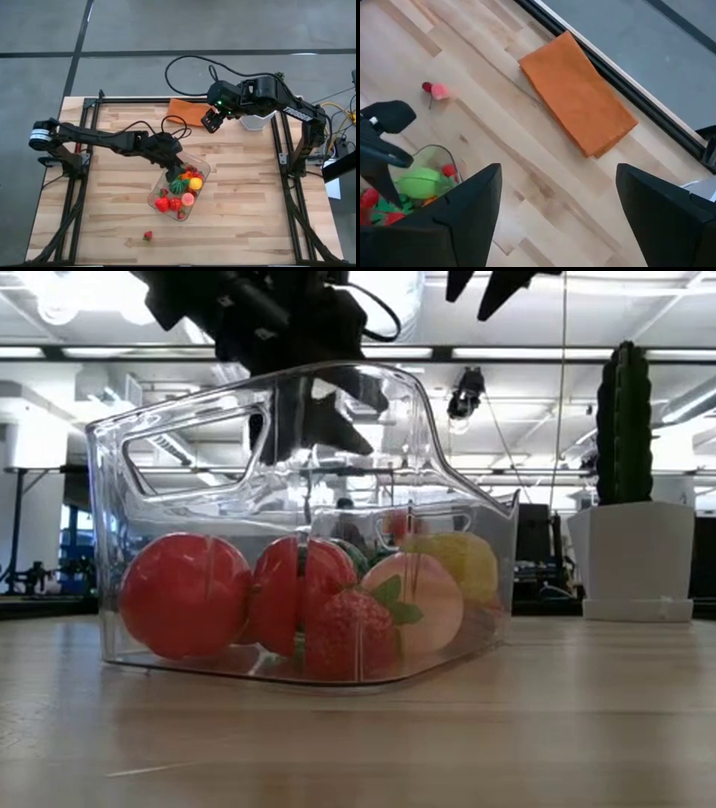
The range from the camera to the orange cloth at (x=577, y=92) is 46.2 cm.
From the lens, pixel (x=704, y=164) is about 44.3 cm away.
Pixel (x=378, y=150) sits 19.1 cm from the camera.
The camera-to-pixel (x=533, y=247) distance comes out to 40.8 cm.
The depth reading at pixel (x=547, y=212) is 42.2 cm.
